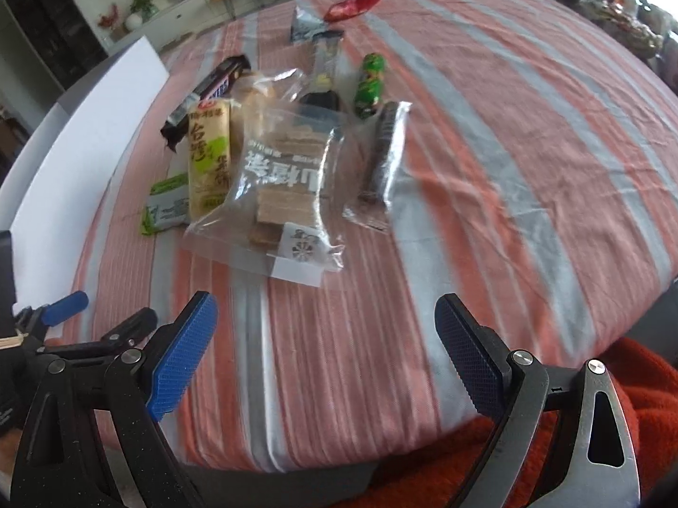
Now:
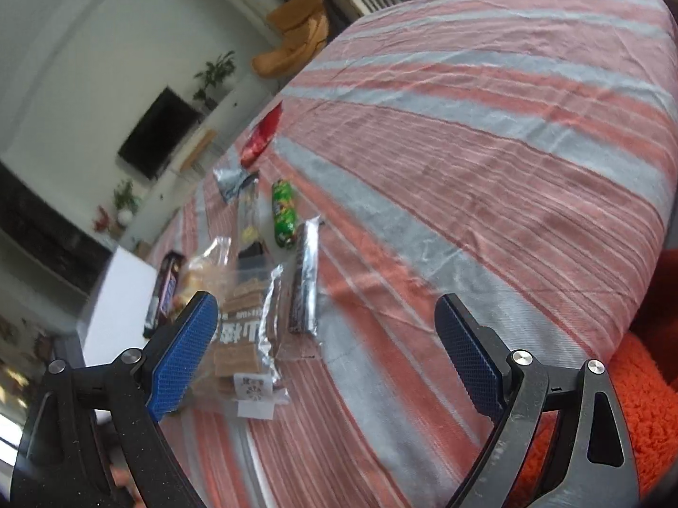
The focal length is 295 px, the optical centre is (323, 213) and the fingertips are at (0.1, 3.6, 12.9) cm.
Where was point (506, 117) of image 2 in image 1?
[599, 145]
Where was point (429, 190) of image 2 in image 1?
[530, 149]
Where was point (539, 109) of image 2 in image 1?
[622, 159]
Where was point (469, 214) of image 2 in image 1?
[557, 189]
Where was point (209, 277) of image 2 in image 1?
[269, 106]
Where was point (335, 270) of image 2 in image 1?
[426, 160]
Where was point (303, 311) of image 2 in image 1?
[384, 181]
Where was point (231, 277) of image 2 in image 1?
[287, 117]
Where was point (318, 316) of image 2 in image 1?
[396, 192]
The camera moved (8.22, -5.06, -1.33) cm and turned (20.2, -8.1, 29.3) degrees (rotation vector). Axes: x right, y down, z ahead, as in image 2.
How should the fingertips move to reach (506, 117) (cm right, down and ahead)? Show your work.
Match in image 1: (599, 145)
Lens distortion: too large to triangulate
Depth by eye ~ 17.7 cm
Right of the camera ~ 13.4 cm
Down from the camera ~ -7.0 cm
Offset = (right, down, depth) - fingertips = (13.4, -7.0, 17.7) - (0.1, 3.6, 12.9) = (13.3, -10.6, 4.8) cm
If I closed now, would that point be between the fingertips? no
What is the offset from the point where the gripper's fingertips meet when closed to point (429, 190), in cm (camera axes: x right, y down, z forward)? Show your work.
Match in image 1: (530, 149)
Lens distortion: too large to triangulate
Depth by eye ~ 19.4 cm
Right of the camera ~ 7.3 cm
Down from the camera ~ -1.6 cm
Offset = (right, down, depth) - fingertips = (7.3, -1.6, 19.4) - (0.1, 3.6, 12.9) = (7.2, -5.2, 6.5) cm
If I closed now, would that point be between the fingertips? no
